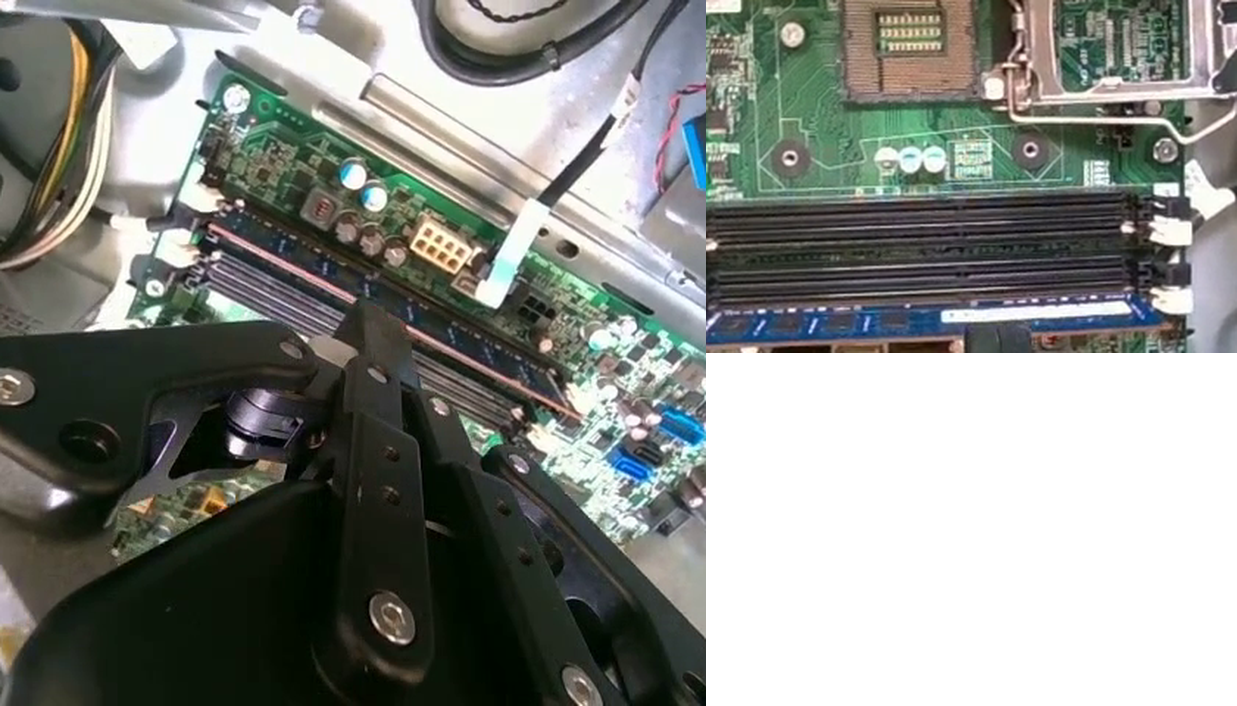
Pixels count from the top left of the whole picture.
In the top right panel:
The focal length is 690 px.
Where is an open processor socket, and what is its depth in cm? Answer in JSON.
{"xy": [913, 32], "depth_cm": 21.2}
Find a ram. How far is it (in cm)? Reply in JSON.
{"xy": [913, 322], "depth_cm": 19.5}
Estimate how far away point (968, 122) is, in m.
0.21
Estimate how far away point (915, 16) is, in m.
0.21
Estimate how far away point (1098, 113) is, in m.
0.22
